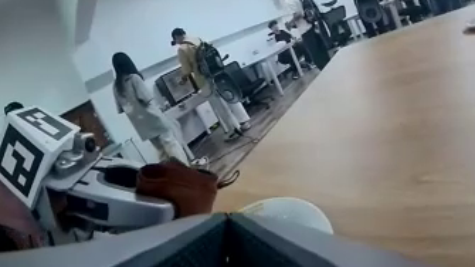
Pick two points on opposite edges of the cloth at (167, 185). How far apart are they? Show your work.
Actual size ≈ 8.0 cm
Opposite edges: (136, 178), (215, 196)
Apparent size = √((215 - 136)² + (196 - 178)²) = 81 px
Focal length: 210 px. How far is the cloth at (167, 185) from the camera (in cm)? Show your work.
Distance from the camera = focal length × actual size / apparent size = 210 × 8.0 / 81 = 20.7 cm
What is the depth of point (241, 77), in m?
3.708
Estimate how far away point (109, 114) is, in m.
2.554
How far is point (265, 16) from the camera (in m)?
4.843
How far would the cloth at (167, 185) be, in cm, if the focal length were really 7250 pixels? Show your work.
Distance from the camera = focal length × actual size / apparent size = 7250 × 8.0 / 81 = 716.0 cm
